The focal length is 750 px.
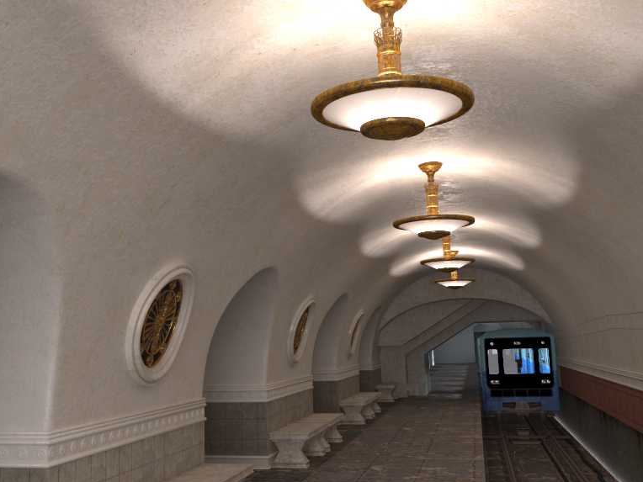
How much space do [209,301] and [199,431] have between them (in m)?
1.49

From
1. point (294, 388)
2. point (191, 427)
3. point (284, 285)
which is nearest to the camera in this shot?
point (191, 427)

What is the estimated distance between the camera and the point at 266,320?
1129cm

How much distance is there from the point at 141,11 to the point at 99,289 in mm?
2636

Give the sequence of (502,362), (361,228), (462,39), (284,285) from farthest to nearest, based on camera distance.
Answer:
(502,362) > (361,228) > (284,285) > (462,39)

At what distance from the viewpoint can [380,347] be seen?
25142 millimetres

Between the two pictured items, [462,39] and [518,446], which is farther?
[518,446]

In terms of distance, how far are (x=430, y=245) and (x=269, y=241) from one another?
332 inches

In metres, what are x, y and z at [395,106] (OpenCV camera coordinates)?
(0.43, -0.79, 4.35)

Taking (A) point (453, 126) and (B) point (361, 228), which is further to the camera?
(B) point (361, 228)

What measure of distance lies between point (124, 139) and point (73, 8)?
1431mm

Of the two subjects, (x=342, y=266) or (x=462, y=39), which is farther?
(x=342, y=266)

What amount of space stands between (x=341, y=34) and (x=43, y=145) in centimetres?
218

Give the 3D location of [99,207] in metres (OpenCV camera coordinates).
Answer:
(-1.62, -0.25, 5.39)

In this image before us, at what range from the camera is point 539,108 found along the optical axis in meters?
6.61

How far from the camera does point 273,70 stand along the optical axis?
216 inches

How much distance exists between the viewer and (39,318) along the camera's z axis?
5517mm

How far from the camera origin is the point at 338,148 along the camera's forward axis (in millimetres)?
7886

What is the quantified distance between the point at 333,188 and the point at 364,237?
390 cm

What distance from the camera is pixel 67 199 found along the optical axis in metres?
4.98

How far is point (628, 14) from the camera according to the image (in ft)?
14.4

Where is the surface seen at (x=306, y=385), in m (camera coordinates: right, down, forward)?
(-0.28, 2.70, 14.05)

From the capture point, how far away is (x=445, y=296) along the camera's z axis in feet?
76.7
